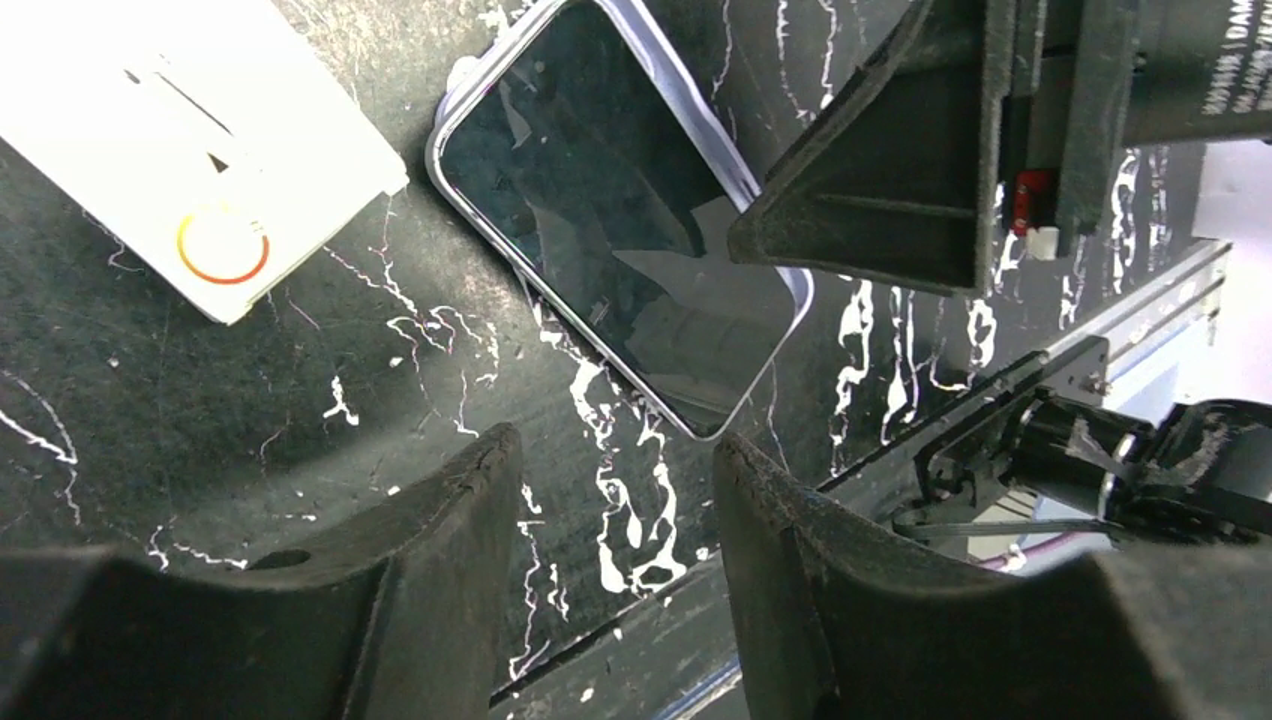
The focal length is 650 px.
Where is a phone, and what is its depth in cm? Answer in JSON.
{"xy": [585, 161], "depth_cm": 20.8}
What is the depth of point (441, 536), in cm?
8.5
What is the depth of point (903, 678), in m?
0.054
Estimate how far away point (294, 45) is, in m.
0.134
